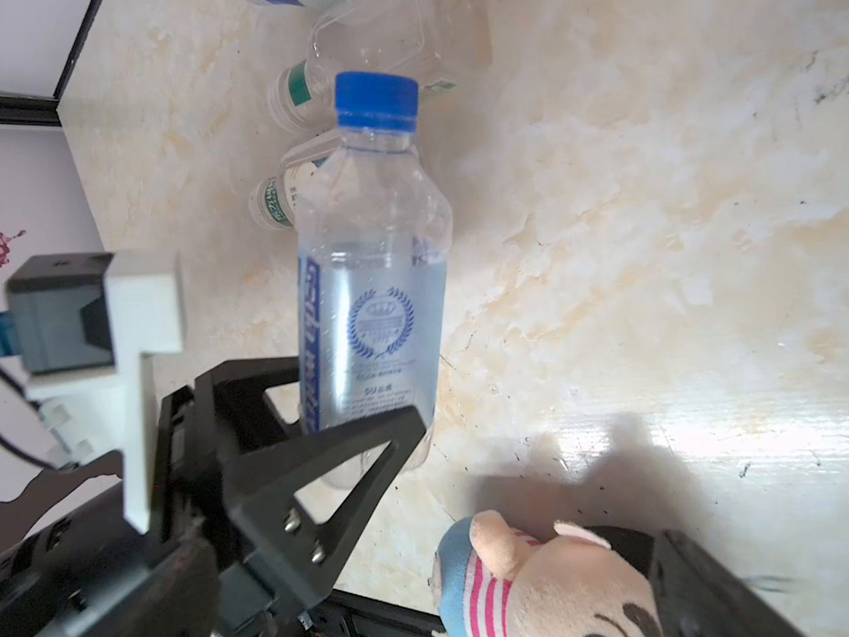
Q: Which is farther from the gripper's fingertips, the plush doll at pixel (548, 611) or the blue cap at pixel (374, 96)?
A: the plush doll
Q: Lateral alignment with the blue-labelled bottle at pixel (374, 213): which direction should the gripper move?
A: left
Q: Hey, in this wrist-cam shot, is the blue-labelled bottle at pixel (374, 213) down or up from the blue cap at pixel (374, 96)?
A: down
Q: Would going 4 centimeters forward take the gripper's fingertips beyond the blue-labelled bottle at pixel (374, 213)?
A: nope
